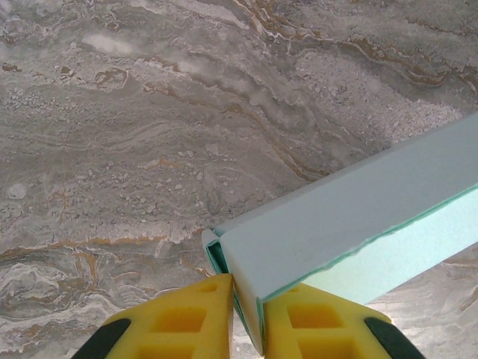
How far to the left or right of where the gripper is pointing is the paper box seen at (x=351, y=217)? Round it.
Right 0.03 m

How much distance separates the camera from the paper box seen at (x=351, y=217)? Round it.
Approx. 0.08 m

